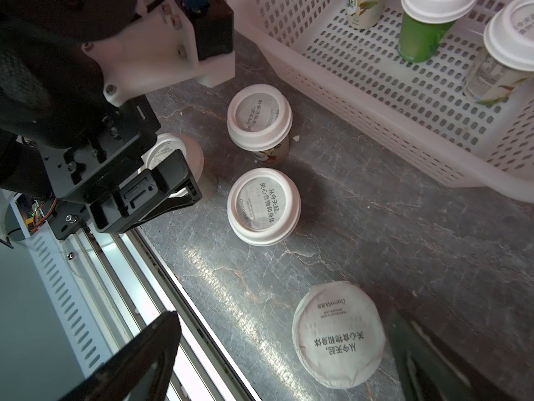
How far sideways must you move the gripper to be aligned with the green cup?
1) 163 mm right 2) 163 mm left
1)
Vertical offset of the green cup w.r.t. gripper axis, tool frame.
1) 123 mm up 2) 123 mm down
1)
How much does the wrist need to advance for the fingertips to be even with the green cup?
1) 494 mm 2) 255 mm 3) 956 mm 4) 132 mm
2)
